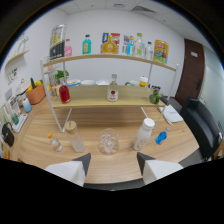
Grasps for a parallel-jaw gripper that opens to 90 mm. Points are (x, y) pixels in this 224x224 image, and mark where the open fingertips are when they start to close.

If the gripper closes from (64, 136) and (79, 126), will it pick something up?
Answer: Yes

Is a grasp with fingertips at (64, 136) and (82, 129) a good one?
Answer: Yes

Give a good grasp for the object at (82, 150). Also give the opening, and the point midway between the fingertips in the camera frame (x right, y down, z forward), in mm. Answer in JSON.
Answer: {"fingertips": [[64, 135], [81, 129]], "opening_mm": 60, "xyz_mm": [-124, 63, 252]}

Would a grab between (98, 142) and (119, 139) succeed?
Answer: Yes

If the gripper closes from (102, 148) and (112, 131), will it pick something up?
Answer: No

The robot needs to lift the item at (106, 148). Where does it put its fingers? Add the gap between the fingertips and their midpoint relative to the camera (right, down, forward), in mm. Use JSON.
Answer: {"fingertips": [[96, 141], [120, 142]], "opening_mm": 90, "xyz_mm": [-12, 109, 314]}

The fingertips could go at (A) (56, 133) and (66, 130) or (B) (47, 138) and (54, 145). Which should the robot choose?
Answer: B

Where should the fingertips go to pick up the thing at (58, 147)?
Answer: [[48, 142], [58, 138]]

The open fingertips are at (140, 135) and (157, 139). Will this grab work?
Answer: No

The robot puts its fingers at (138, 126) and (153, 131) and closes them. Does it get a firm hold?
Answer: Yes

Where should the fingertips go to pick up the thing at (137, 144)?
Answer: [[137, 125], [153, 133]]

